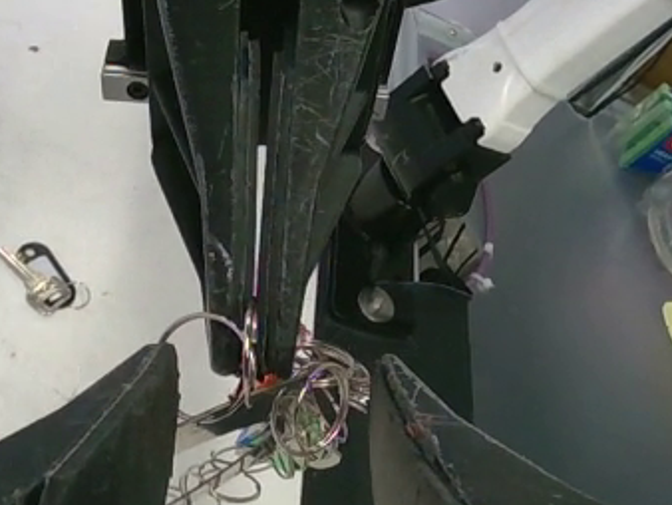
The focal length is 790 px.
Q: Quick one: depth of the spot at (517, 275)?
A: 0.683 m.
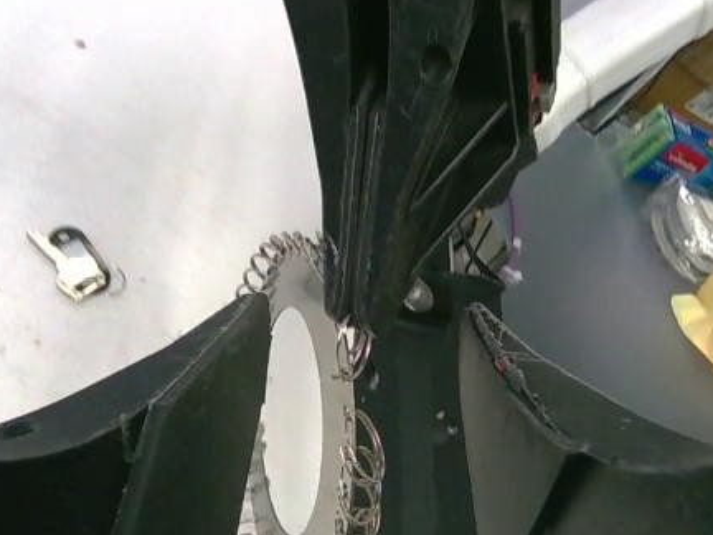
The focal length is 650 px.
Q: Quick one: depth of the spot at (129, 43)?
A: 0.508 m.
